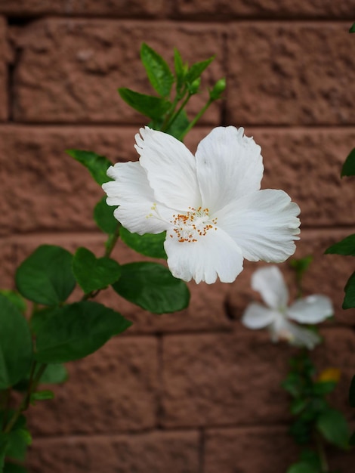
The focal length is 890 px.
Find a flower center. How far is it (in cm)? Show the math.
Position in the image: (192, 224)
Edge pixels: (170, 234), (216, 218)
Size in the image = √((216 − 170)² + (234 − 218)²) = 49 px
True size ≈ 2.6 cm
Distance = focal length × true size / size in the image = 890 × 2.6 / 49 = 47.2 cm
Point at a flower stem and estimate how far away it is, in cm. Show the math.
Position in the image: (196, 118)
Edge pixels: (181, 139), (212, 99)
Size in the image = √((212 − 181)² + (139 − 99)²) = 51 px
True size ≈ 2.9 cm
Distance = focal length × true size / size in the image = 890 × 2.9 / 51 = 50.6 cm
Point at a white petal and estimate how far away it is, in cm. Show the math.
Position in the image: (262, 225)
Edge pixels: (216, 212), (298, 237)
Size in the image = √((298 − 216)² + (237 − 212)²) = 86 px
True size ≈ 4.4 cm
Distance = focal length × true size / size in the image = 890 × 4.4 / 86 = 45.5 cm
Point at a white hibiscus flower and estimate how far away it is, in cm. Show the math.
Position in the image: (204, 203)
Edge pixels: (110, 167), (293, 242)
Size in the image = √((293 − 110)² + (242 − 167)²) = 198 px
True size ≈ 10.2 cm
Distance = focal length × true size / size in the image = 890 × 10.2 / 198 = 45.8 cm
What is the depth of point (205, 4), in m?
0.723
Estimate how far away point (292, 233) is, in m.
0.456
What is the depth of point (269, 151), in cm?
74.9
